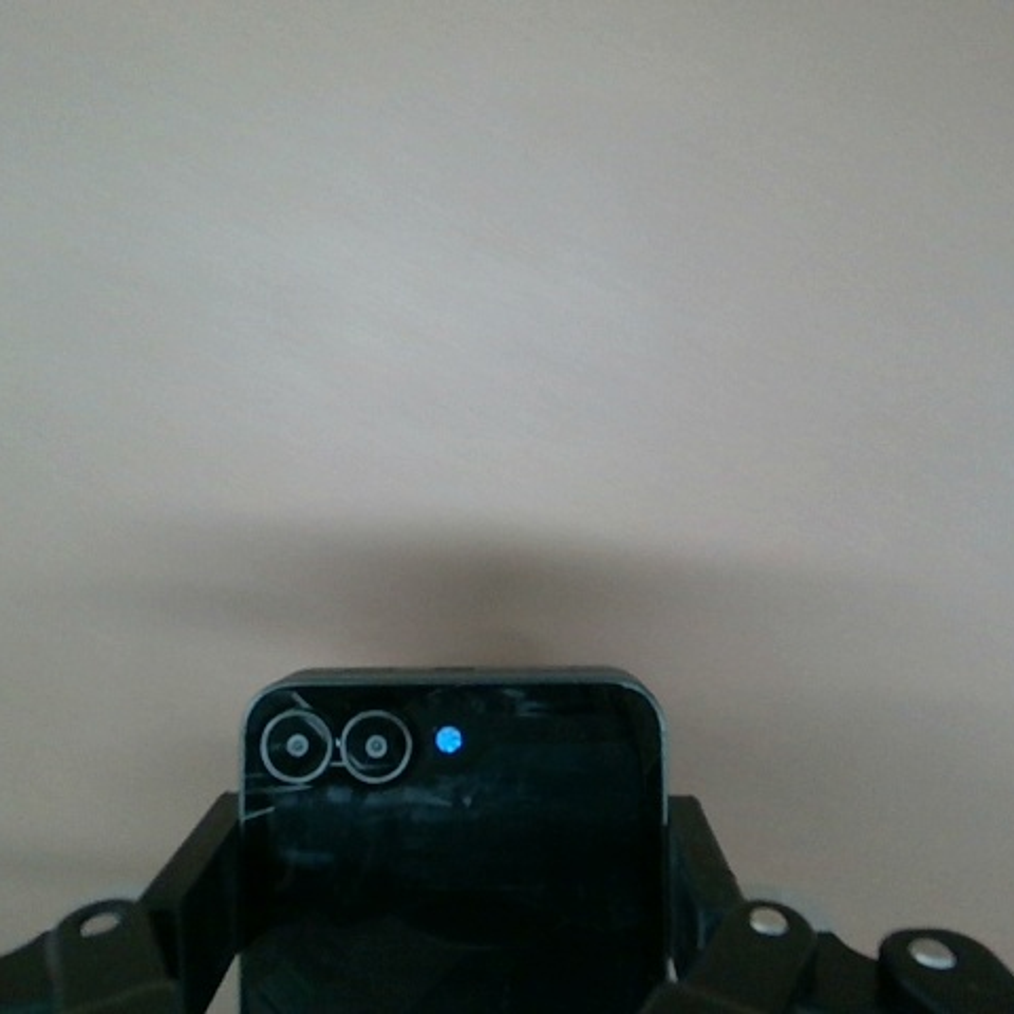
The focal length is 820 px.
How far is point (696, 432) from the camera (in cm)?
24.6
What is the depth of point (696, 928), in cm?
12.1
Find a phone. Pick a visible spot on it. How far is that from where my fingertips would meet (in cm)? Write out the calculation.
Where the fingertips would meet: pixel (458, 825), depth ≈ 16.4 cm
Phone: pixel (453, 829), depth ≈ 13.6 cm
Forward = object depth - fingertip depth = 13.6 - 16.4 = -2.8 cm
Right of the fingertips ≈ 0.1 cm
Down from the fingertips ≈ -1.0 cm
Total distance = √(forward² + right² + down²) = √((-2.8)² + 0.1² + (-1.0)²) = 3.0 cm
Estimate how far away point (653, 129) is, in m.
0.235
